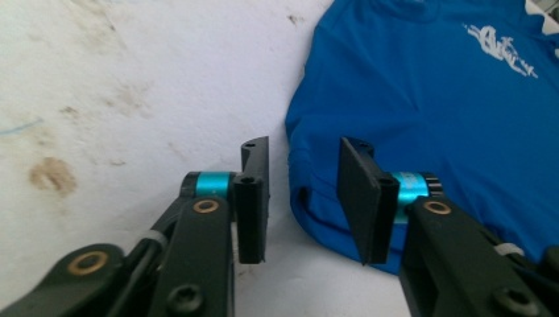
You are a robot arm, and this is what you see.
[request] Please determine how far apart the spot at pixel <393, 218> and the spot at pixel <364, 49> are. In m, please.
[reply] The actual distance between the spot at pixel <393, 218> and the spot at pixel <364, 49> is close to 0.158 m.
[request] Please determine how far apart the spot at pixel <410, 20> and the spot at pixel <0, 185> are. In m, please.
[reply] The actual distance between the spot at pixel <410, 20> and the spot at pixel <0, 185> is close to 0.296 m.
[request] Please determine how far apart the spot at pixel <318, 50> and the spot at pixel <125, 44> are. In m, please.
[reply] The actual distance between the spot at pixel <318, 50> and the spot at pixel <125, 44> is close to 0.110 m.
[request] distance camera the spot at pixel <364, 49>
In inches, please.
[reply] The depth of the spot at pixel <364, 49> is 8.0 in.
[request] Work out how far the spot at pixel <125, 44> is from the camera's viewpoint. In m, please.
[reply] Along the camera's viewing axis, the spot at pixel <125, 44> is 0.140 m out.
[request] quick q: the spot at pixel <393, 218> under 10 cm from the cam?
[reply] Yep.
